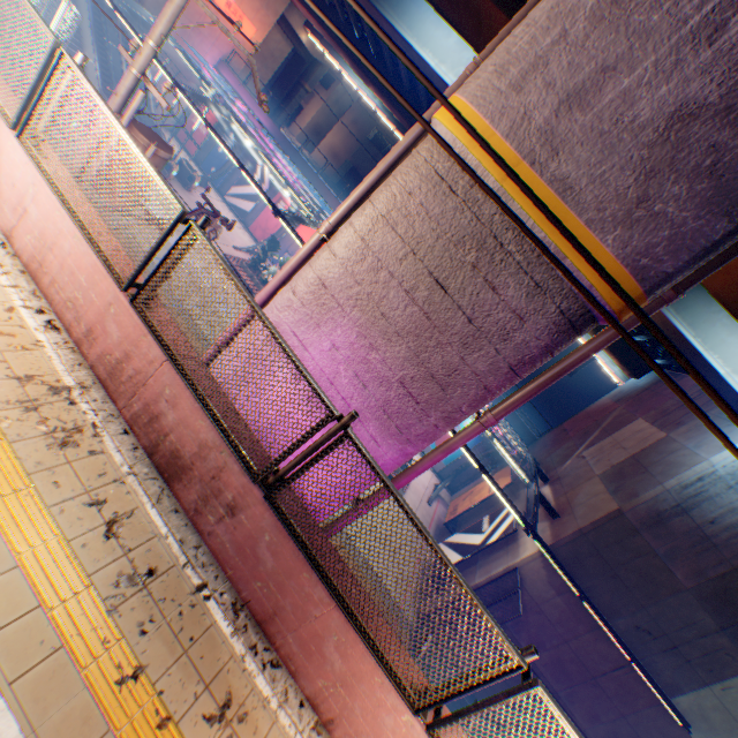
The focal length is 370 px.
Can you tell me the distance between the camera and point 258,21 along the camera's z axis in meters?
28.9

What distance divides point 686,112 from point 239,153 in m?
31.4

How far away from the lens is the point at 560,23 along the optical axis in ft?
12.6

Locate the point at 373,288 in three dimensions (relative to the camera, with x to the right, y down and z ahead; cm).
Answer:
(5, -105, 482)

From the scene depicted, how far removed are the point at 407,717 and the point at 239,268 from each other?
23.2 meters

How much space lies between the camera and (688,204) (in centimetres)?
362

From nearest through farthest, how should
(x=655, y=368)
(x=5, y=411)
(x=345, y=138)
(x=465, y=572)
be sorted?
1. (x=655, y=368)
2. (x=5, y=411)
3. (x=465, y=572)
4. (x=345, y=138)

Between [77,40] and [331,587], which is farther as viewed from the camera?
[77,40]

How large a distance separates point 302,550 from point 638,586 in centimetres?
1456

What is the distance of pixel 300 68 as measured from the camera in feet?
121

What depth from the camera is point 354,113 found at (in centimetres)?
4712

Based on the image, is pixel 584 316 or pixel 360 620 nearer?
pixel 360 620

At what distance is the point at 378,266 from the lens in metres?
4.77

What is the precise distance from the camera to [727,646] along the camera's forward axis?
1194cm

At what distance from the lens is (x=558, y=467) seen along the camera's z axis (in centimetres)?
1844

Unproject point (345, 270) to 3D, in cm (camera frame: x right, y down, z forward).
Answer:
(-32, -132, 492)

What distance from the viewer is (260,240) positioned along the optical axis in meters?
29.7

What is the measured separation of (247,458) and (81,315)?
8.83 ft

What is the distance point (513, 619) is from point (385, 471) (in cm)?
1328

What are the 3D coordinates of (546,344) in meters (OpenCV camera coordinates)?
(2.04, -0.29, 4.25)

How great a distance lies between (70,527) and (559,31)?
673 cm

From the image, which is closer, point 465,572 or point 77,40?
point 465,572

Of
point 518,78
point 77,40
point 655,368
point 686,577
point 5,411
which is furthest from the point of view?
point 77,40
